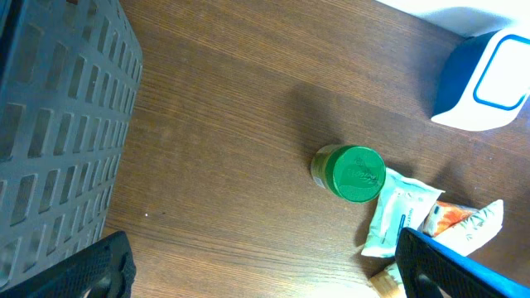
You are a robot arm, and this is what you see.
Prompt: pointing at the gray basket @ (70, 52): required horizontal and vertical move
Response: 11.5 cm to the left; 5.5 cm up

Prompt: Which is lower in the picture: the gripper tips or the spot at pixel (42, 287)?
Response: the spot at pixel (42, 287)

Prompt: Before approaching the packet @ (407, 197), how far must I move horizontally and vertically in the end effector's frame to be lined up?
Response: 20.2 cm to the right; 15.6 cm down

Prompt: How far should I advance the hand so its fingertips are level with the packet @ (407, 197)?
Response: 24.1 cm

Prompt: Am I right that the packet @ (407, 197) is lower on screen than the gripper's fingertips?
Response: no

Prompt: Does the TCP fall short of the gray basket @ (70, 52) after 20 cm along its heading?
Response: no

